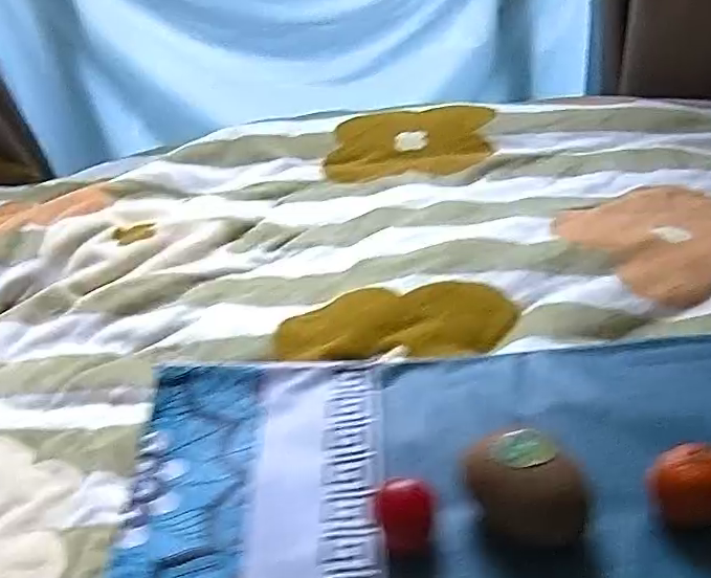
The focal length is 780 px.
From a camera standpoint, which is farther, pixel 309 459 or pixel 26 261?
pixel 26 261

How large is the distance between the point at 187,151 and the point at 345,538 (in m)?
1.073

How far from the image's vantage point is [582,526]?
308 millimetres

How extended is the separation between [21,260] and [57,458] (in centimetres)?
43.5

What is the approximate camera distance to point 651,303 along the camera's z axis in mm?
817

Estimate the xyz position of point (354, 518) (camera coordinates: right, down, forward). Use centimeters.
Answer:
(-0.1, 10.5, 34.8)

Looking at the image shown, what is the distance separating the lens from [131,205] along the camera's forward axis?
45.54 inches

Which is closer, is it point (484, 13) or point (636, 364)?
point (636, 364)

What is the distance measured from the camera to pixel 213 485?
379 millimetres

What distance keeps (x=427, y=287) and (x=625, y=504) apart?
1.773 ft

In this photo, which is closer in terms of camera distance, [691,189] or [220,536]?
[220,536]

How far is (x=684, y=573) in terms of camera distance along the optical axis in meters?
0.294

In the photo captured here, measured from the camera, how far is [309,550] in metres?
0.335

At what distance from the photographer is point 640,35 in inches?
56.50

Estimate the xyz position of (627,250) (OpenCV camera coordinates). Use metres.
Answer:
(0.321, -0.055, 0.900)

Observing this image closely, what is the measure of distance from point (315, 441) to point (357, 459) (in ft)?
0.091

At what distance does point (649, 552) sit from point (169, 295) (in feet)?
2.478

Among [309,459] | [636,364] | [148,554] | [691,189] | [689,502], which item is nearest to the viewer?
[689,502]

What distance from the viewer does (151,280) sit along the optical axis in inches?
38.92

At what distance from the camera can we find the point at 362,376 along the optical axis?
0.443 m

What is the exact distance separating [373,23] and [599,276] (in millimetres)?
935

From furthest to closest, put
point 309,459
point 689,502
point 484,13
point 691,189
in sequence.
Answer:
point 484,13, point 691,189, point 309,459, point 689,502

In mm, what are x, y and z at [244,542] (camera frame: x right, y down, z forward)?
(-52, 114, 343)
